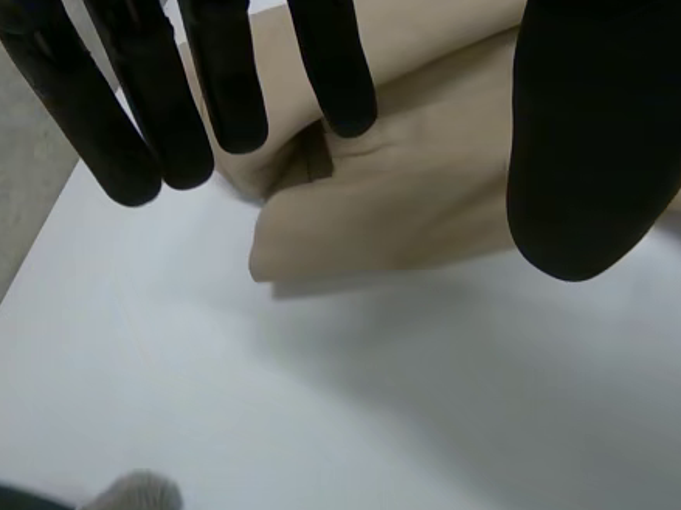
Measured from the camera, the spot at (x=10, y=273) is 56 centimetres away.
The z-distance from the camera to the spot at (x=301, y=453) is 25 centimetres.
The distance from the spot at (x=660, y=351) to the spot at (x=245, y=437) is 17 centimetres.
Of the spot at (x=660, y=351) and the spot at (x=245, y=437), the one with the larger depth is the spot at (x=245, y=437).
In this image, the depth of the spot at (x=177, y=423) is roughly 31 centimetres.
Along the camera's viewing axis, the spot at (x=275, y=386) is 28 centimetres out.
